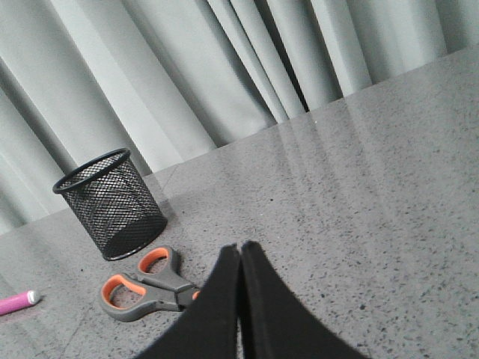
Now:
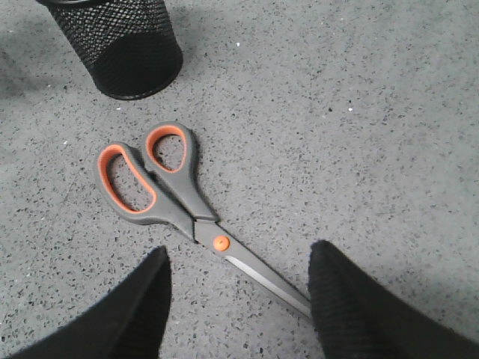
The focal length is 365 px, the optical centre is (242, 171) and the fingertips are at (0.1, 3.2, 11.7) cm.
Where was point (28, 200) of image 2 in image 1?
[45, 345]
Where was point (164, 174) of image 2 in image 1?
[151, 276]
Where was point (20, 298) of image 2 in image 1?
out of view
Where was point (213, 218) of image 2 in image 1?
[191, 285]
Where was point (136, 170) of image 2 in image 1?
[130, 282]
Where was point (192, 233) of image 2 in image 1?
[175, 301]
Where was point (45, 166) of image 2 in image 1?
[61, 319]
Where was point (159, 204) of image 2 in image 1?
[148, 293]
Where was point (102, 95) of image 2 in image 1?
[108, 262]
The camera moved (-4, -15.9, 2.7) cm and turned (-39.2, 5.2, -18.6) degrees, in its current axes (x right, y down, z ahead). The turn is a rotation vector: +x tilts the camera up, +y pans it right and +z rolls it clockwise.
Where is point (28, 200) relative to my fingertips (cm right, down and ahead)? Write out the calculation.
Match in image 1: (45, 345)
Lens distortion: small
Without the rotation = (45, 345) rotated by (39.2, -5.2, 18.6) degrees = (-2, 8)
Parallax in y = 8 − 200 = -192 px
Pixels from centre = 8 − 171 = -163 px
Depth = (focal length × move down − pixels from centre × move ahead) ÷ parallax = (365 × (-15.9) − (-163) × 2.7) ÷ (-192) = (-5803.5 − (-440.1)) ÷ (-192) = -5363.4 ÷ (-192) = 27.9 cm
Right of the camera ≈ -16.2 cm
Down from the camera ≈ 2.2 cm
From the fingertips = (right, down, depth) − fingertips = (-16.2, 2.2, 27.9) − (0.1, 3.2, 11.7) = (-16.3, -1.0, 16.2) cm
If I closed now, would that point be between the fingertips? no
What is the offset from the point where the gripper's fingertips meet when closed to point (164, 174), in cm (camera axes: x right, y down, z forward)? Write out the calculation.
Match in image 1: (151, 276)
Lens distortion: small
Without the rotation = (151, 276) rotated by (39.2, -5.2, 18.6) degrees = (118, -28)
Parallax in y = -28 − 174 = -202 px
Pixels from centre = -28 − 171 = -199 px
Depth = (focal length × move down − pixels from centre × move ahead) ÷ parallax = (365 × (-15.9) − (-199) × 2.7) ÷ (-202) = (-5803.5 − (-537.3)) ÷ (-202) = -5266.2 ÷ (-202) = 26.1 cm
Right of the camera = (x − centre x) × depth ÷ focal length = (164 − 242) × 26.1 ÷ 365 = -5.6 cm
Down from the camera = (y − centre y) × depth ÷ focal length = (174 − 171) × 26.1 ÷ 365 = 0.2 cm
From the fingertips = (right, down, depth) − fingertips = (-5.6, 0.2, 26.1) − (0.1, 3.2, 11.7) = (-5.7, -3.0, 14.4) cm
If I closed now, would that point be between the fingertips? no
